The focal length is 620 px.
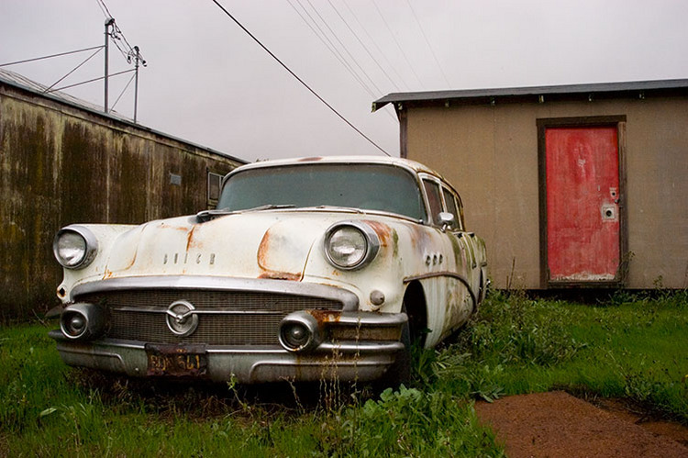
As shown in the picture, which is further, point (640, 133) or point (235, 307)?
point (640, 133)

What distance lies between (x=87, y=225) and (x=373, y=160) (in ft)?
5.74

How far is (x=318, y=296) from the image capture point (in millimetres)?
2711

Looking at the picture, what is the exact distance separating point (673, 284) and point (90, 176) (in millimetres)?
7295

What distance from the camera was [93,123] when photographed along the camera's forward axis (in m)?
7.54

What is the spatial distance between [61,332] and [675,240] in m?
7.30

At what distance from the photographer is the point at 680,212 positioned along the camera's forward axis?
7832mm

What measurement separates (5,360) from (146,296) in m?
1.70

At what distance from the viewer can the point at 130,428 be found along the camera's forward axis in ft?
8.71

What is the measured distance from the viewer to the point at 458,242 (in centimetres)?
442

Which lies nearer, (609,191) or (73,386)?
(73,386)

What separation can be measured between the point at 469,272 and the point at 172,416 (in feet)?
8.42

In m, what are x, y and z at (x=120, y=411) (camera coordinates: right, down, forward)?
(-1.07, 0.88, 2.99)

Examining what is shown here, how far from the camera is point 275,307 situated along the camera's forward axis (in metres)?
2.75

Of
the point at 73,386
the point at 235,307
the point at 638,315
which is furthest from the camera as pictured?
the point at 638,315

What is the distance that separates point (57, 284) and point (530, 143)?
6092 millimetres

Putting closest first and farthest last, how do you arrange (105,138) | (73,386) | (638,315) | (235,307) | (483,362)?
(235,307)
(73,386)
(483,362)
(638,315)
(105,138)

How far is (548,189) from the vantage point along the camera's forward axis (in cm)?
817

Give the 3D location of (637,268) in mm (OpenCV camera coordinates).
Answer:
(3683, 496, 7820)

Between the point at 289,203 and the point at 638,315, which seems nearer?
the point at 289,203

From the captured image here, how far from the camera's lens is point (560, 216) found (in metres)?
8.09

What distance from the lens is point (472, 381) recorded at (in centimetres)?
340

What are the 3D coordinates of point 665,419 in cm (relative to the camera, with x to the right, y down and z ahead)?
(154, 91, 298)
